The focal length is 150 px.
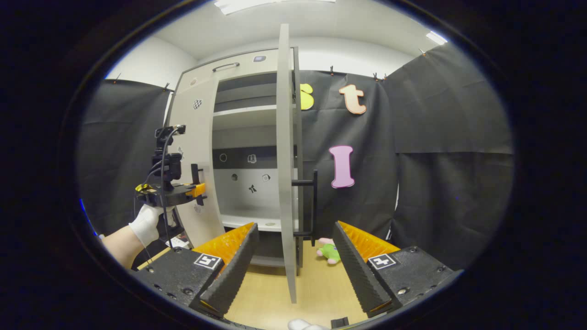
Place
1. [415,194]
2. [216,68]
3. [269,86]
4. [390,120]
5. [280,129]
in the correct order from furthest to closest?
[390,120], [415,194], [269,86], [216,68], [280,129]

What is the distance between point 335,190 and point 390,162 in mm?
492

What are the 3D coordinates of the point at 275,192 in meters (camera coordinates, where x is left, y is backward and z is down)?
(0.101, -0.787, 0.146)

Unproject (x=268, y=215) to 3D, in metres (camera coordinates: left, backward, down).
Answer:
(0.125, -0.673, 0.259)

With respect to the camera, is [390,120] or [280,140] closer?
[280,140]

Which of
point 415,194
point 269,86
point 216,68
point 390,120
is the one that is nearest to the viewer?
point 216,68

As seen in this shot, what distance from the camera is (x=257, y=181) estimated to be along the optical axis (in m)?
0.782

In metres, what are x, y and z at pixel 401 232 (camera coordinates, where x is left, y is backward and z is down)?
(-0.838, -0.816, 0.561)

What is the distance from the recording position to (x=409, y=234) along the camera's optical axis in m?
0.726

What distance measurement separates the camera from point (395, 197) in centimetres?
94.6

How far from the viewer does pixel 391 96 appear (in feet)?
2.779

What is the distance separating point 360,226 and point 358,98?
45.01 inches

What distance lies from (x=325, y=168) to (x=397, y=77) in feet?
3.454

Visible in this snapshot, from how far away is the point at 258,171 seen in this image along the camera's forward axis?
775 mm

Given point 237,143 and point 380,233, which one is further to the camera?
point 380,233

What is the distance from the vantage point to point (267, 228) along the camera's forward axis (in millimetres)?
499

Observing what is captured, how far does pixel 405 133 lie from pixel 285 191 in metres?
1.046

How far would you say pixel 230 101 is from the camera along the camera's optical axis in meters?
0.692

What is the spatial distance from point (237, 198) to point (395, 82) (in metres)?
1.493

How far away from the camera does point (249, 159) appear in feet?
2.515

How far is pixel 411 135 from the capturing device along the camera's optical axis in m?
0.733

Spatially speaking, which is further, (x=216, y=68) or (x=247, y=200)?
(x=247, y=200)

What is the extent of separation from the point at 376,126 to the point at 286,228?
1.074m
